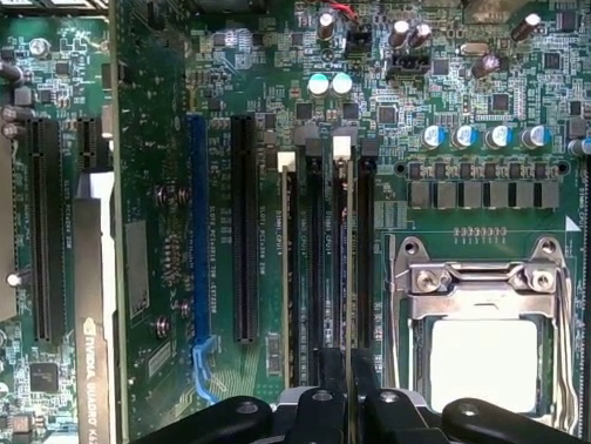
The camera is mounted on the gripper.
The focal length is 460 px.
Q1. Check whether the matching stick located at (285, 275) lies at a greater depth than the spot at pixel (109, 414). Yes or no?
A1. yes

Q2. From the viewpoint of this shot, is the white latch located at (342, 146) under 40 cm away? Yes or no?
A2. yes

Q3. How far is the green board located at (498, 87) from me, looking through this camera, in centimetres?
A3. 18.3 cm

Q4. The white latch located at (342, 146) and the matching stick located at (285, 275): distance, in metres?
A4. 0.051 m

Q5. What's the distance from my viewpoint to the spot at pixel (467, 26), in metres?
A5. 0.183 m

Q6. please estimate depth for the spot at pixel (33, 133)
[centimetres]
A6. 18.3 cm

